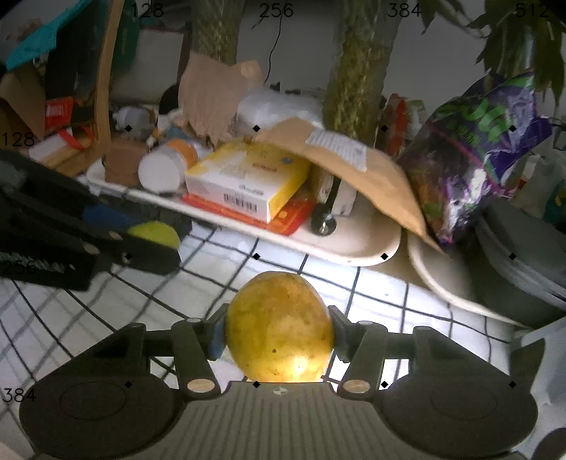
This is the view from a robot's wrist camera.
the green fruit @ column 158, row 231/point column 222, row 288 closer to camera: the green fruit @ column 158, row 231
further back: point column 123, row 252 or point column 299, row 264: point column 299, row 264
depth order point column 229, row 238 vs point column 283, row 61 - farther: point column 283, row 61
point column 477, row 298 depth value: 0.189 meters
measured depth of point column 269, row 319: 0.103 meters
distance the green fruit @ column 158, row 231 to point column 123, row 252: 0.039 meters
